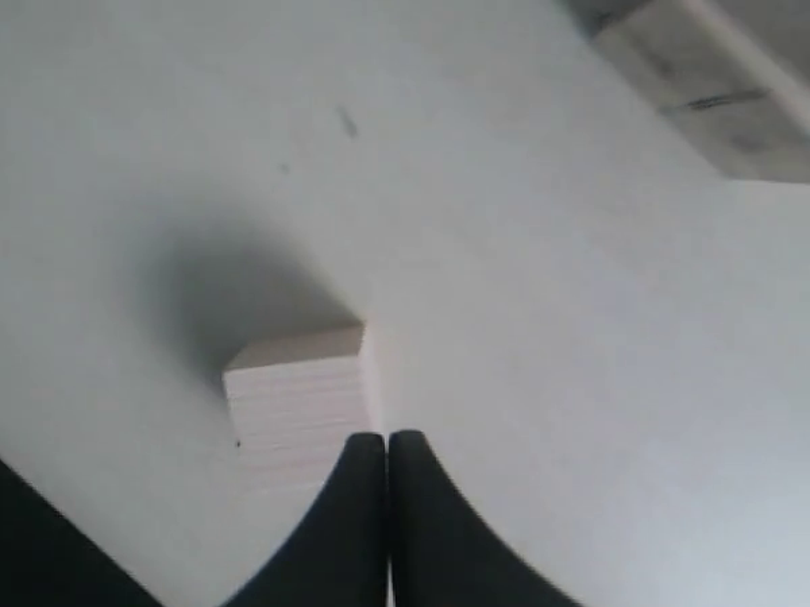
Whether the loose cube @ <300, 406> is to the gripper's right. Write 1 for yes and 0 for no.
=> 0
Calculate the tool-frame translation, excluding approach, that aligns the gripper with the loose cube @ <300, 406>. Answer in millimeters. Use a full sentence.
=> In the gripper's own frame, pointing the fingers straight at the loose cube @ <300, 406> calls for a shift of 27 mm left and 45 mm down.
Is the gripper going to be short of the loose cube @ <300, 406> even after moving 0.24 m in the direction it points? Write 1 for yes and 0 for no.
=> 0
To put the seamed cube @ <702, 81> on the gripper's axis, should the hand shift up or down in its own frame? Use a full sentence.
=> To aim directly at the seamed cube @ <702, 81>, the end effector must shift, in its own frame, up.
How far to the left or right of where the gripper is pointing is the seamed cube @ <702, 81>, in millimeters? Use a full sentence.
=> The lateral shift required before the jaws line up with the seamed cube @ <702, 81> is 103 mm right.
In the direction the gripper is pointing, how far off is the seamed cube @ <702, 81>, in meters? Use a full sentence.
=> The forward offset of the seamed cube @ <702, 81> from the gripper's fingertips along the gripper's axis is 0.120 m.
